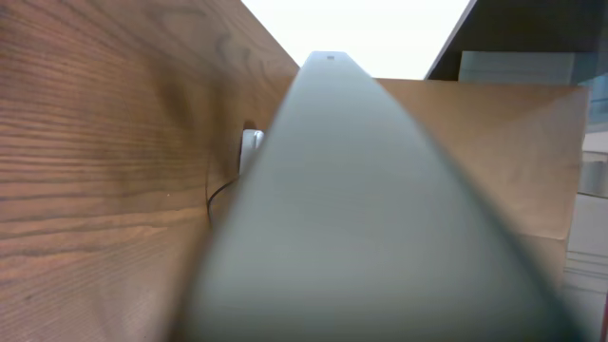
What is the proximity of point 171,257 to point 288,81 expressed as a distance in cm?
55.0

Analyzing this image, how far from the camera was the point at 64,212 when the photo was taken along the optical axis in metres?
0.254

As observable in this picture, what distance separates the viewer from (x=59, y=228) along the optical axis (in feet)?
0.827

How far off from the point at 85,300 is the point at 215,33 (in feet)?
1.192

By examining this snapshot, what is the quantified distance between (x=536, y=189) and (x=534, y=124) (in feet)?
0.565

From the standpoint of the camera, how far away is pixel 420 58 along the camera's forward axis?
747 millimetres

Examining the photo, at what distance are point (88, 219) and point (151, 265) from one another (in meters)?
0.115

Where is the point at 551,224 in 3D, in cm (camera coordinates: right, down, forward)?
(64.9, 14.1, 81.0)

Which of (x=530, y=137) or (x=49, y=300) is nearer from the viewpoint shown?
(x=49, y=300)

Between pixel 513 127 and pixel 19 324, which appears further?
pixel 513 127

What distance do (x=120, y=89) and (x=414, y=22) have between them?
0.508 metres

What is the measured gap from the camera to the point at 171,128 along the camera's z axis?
37.4 centimetres

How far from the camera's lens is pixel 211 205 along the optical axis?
1.615ft

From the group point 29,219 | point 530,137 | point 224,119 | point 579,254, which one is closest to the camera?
point 29,219

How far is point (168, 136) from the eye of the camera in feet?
1.219

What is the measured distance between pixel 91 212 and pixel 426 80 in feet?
2.907

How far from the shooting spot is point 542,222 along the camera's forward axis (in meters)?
0.816

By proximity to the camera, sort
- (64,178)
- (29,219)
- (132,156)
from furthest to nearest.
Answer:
(132,156), (64,178), (29,219)

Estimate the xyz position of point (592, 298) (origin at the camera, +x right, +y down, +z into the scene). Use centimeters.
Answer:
(248.1, 110.6, 266.0)

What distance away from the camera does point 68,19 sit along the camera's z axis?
239 millimetres

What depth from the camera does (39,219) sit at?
235 mm

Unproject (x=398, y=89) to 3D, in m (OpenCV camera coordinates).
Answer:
(0.270, -0.240, 0.907)

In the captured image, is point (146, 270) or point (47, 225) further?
point (146, 270)
